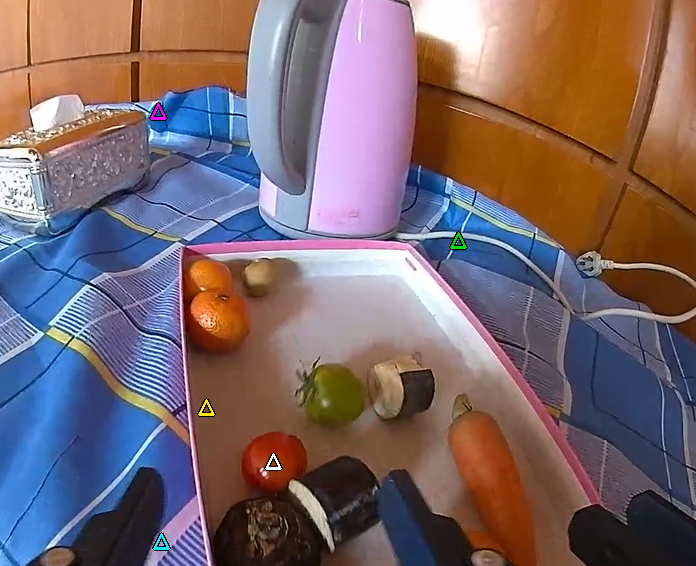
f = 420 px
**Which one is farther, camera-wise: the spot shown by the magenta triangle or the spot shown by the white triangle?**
The spot shown by the magenta triangle.

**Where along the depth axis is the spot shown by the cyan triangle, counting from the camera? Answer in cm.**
Roughly 13.2 centimeters.

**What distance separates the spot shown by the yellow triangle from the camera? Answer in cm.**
Roughly 20.0 centimeters.

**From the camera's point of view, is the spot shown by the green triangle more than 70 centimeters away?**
Nope.

